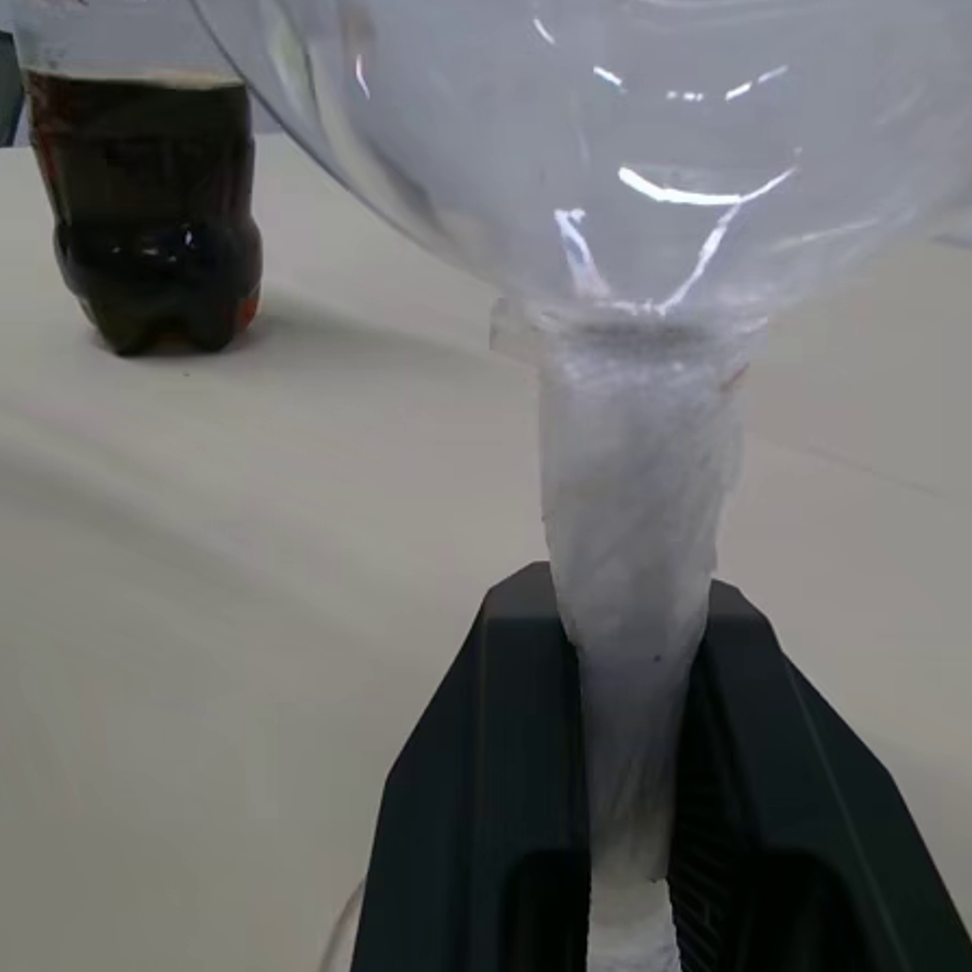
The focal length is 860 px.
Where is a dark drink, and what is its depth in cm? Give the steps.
Position in the image: (144, 159)
Edges: (136, 79), (156, 344)
Size in the image = sqrt((156 - 136)^2 + (344 - 79)^2) = 266 px
Actual size ≈ 8.3 cm
Distance from the camera = focal length * actual size / size in the image = 860 * 8.3 / 266 = 26.8 cm
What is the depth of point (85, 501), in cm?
20.9
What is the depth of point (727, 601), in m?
0.077
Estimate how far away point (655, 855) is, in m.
0.075
